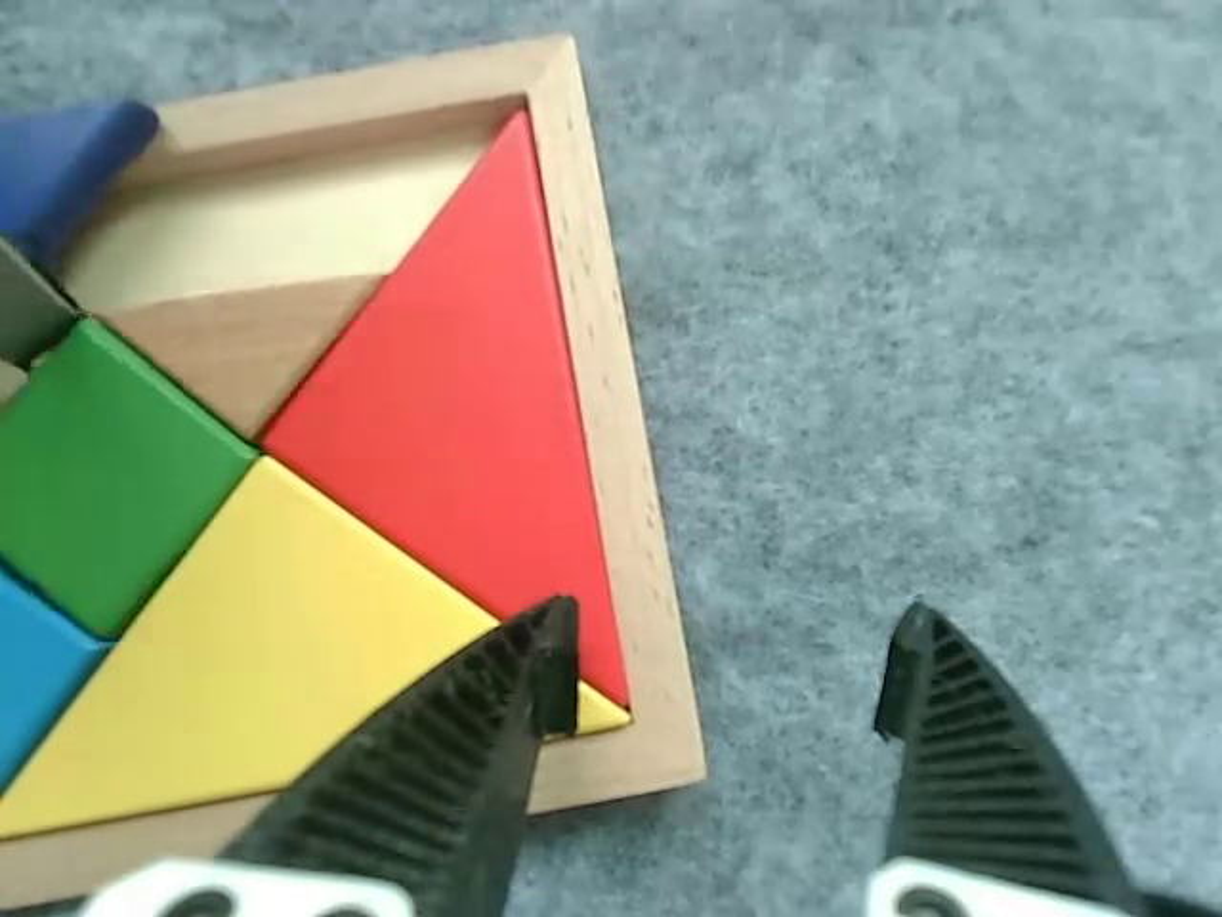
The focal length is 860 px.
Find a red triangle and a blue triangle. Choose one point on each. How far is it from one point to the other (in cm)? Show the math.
Red triangle: pixel (434, 421), depth ~ 13.4 cm
Blue triangle: pixel (62, 157), depth ~ 13.2 cm
Offset in the image plane ~ 7.0 cm
Depth offset = 13.4 - 13.2 = 0.2 cm
Total distance = sqrt(offset in the image plane**2 + depth offset**2) = sqrt(7.0**2 + 0.2**2) = 7.0 cm
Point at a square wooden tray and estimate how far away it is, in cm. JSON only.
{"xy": [354, 151], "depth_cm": 14.7}
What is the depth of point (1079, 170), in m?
0.151
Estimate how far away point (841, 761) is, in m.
0.135
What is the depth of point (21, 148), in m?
0.135
